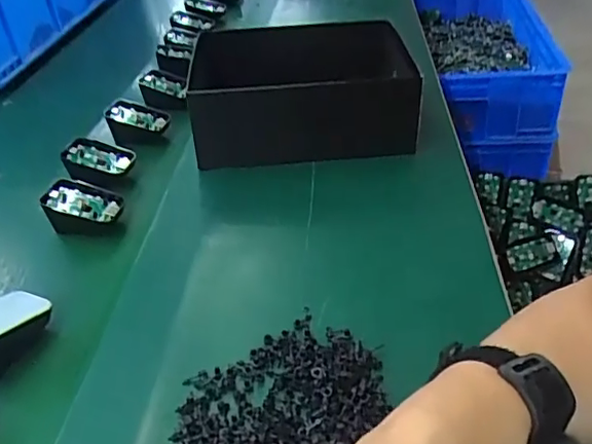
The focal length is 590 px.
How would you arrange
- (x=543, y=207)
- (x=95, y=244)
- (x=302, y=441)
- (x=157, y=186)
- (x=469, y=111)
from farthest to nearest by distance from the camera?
(x=469, y=111)
(x=543, y=207)
(x=157, y=186)
(x=95, y=244)
(x=302, y=441)

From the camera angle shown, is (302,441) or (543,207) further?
(543,207)

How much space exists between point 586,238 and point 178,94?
0.526m

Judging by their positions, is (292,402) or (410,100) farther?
(410,100)

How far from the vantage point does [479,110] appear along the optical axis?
104.3cm

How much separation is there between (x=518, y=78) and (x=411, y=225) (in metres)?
0.592

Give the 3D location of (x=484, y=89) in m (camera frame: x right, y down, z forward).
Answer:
(0.325, -0.228, 1.010)

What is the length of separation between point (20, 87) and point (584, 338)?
0.735 metres

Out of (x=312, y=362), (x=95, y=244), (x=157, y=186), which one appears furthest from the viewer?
(x=157, y=186)

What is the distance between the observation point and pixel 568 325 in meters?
0.325

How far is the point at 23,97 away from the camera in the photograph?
0.782 meters

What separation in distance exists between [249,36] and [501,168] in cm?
63.3

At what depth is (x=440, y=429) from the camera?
247 mm

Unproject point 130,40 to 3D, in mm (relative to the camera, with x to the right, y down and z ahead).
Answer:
(-236, -258, 833)

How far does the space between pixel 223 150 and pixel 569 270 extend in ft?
1.461

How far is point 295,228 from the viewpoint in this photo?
1.762 ft

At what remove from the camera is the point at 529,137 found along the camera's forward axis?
1052 millimetres

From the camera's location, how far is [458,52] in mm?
1181

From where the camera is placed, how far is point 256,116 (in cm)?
60.2

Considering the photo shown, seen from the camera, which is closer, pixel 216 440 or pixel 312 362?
pixel 216 440

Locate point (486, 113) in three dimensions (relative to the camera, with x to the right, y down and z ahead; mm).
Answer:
(337, -191, 1034)

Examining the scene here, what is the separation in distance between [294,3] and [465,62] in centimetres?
35.3

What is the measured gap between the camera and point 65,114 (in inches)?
31.66
